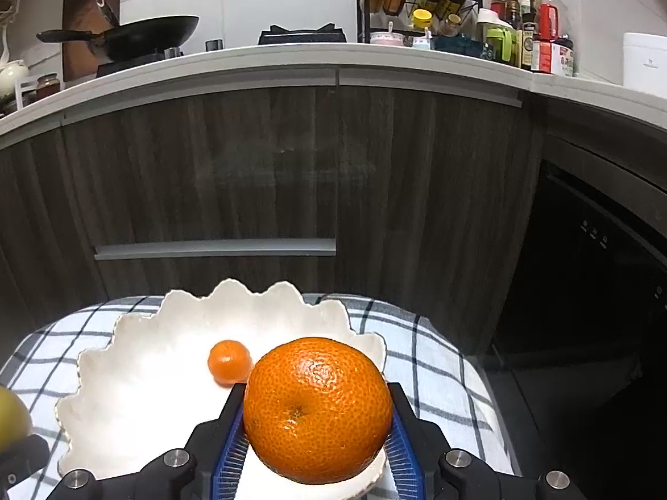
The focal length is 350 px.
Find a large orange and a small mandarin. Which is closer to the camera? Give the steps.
Large orange: at (318, 408), depth ≈ 8.9 cm
Small mandarin: at (228, 360), depth ≈ 31.9 cm
Comparison: 8.9 < 31.9
Closer: large orange
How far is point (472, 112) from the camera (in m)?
0.54
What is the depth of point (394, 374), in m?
0.34
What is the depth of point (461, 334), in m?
0.85
